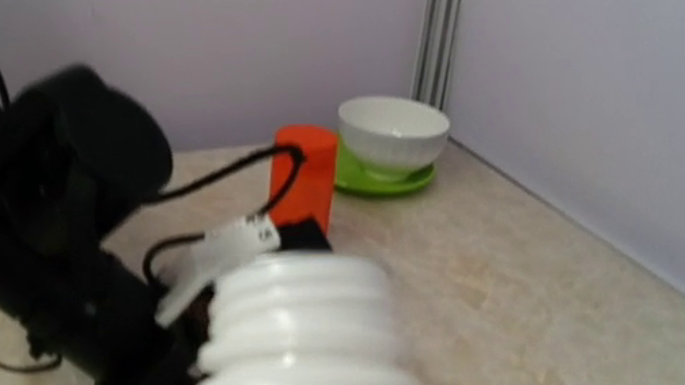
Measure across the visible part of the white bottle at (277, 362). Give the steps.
True span ≈ 2.7 cm
Endpoints: (199, 362), (397, 362)
Span in pixels = 397 - 199 = 198 px
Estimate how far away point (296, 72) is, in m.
0.863
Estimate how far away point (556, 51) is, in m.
0.748
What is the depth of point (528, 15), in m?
0.785
